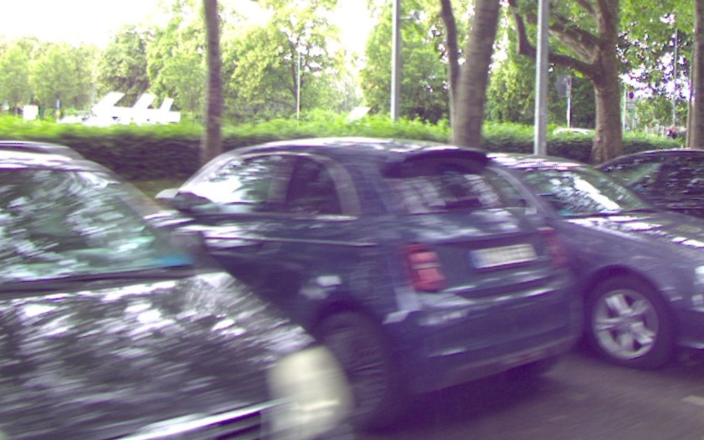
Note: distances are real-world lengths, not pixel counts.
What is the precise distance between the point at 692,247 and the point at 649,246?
303 millimetres

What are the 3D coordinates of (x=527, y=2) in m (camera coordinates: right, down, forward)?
(5.11, -6.09, 23.78)

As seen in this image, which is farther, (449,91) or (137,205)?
(449,91)

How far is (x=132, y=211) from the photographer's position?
3.67 m

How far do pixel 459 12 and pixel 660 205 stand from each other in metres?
52.8

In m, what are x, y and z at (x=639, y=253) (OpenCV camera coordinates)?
(1.92, 0.20, 5.65)

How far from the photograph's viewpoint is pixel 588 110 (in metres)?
44.6

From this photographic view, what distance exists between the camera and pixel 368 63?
181 ft

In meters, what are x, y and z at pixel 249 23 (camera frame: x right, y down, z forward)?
(-9.70, -17.77, 76.59)

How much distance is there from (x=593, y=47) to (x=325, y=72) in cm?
4769

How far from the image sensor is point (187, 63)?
2816 inches

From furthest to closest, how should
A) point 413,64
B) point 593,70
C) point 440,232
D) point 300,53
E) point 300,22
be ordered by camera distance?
point 300,53, point 300,22, point 413,64, point 593,70, point 440,232

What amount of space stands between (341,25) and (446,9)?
5213cm

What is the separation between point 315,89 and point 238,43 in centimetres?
901

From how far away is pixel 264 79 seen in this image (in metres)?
71.2

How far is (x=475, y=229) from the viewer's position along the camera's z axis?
14.8 feet

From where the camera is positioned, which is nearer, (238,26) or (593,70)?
(593,70)

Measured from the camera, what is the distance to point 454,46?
56.6m

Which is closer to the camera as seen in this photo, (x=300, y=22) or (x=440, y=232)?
(x=440, y=232)

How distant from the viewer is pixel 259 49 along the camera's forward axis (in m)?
71.8

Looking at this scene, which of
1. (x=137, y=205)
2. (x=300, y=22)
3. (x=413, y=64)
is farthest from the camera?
(x=300, y=22)

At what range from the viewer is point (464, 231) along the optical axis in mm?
4483

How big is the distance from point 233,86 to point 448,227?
71711 mm
